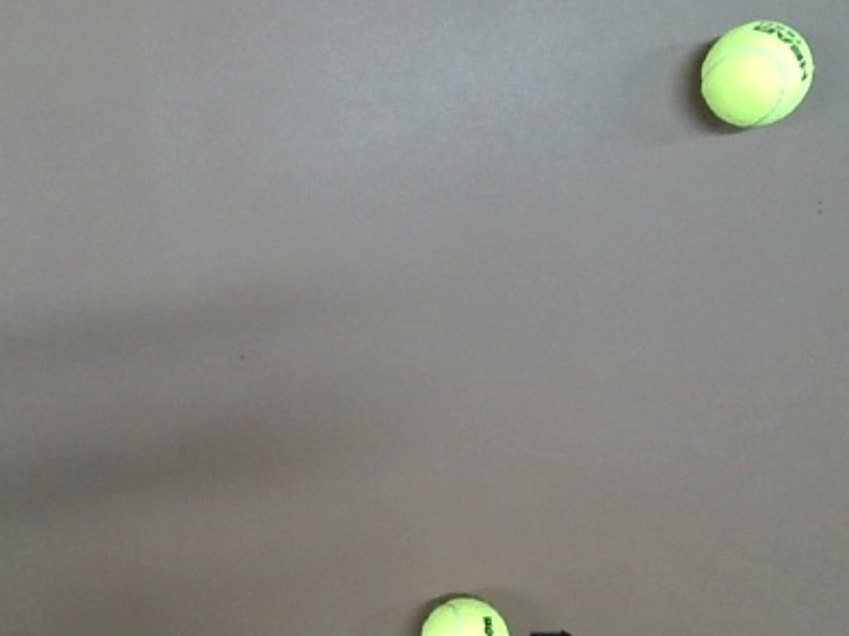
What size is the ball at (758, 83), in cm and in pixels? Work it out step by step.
Physical size: about 6.7 cm
Endpoints: (758, 20), (758, 126)
Apparent size = 126 - 20 = 106 px
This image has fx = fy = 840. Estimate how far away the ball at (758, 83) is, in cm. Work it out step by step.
Depth = focal length * physical size / apparent size = 840 * 6.7 / 106 = 53.1 cm
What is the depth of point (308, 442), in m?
0.637
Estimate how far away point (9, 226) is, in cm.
60.2
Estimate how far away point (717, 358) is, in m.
0.624
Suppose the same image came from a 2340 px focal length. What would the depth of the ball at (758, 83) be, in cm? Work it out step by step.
Depth = focal length * physical size / apparent size = 2340 * 6.7 / 106 = 147.9 cm
